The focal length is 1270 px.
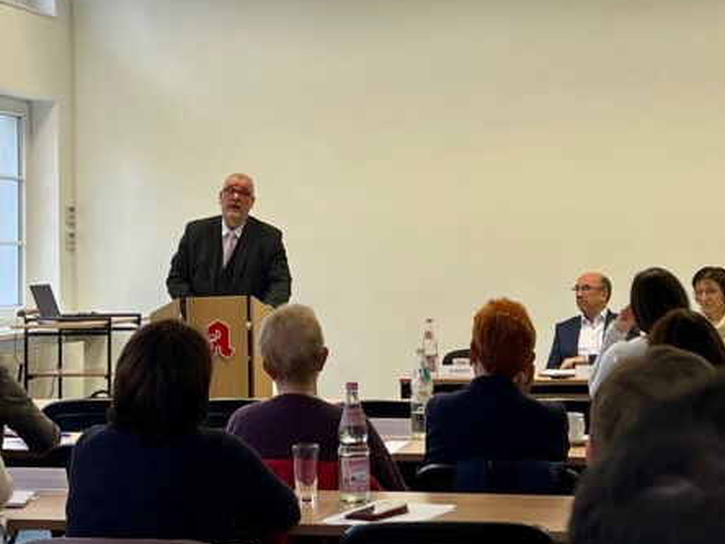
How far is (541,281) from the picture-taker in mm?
9920

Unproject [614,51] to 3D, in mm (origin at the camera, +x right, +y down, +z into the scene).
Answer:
(1933, -1689, 9779)

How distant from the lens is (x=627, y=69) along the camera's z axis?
384 inches

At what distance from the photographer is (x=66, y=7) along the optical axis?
1057cm

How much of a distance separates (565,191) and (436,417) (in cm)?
576

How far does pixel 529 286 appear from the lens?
9942mm

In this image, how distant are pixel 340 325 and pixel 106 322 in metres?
1.89

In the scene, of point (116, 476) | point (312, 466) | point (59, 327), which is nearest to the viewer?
point (116, 476)

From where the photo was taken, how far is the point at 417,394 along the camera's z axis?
18.3 ft

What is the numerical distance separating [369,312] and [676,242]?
2.45m

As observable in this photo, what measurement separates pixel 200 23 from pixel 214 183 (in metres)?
1.33

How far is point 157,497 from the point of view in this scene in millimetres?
3109

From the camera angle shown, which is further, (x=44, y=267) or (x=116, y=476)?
(x=44, y=267)

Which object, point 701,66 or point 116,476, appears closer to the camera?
point 116,476

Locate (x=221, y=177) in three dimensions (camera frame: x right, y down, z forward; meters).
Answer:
(-1.16, -0.78, 10.45)

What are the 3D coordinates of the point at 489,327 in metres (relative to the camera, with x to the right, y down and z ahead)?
(0.44, 0.19, 4.42)

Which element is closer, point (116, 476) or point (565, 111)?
point (116, 476)

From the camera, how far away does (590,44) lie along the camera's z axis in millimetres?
9823

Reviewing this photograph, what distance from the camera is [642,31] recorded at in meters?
9.74

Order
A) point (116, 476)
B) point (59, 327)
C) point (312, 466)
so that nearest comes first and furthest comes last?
point (116, 476)
point (312, 466)
point (59, 327)

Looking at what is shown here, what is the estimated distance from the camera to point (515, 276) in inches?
393

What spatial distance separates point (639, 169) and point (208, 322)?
415cm

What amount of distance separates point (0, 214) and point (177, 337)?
7.27m
